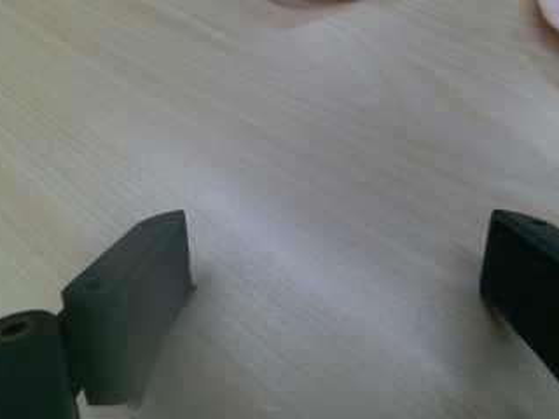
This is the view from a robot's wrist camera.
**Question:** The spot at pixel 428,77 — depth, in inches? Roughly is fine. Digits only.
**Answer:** 5

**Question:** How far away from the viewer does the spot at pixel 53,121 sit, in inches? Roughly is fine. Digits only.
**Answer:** 5

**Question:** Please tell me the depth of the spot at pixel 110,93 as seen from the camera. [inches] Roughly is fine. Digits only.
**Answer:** 6

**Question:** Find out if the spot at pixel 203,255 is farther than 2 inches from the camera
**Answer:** yes

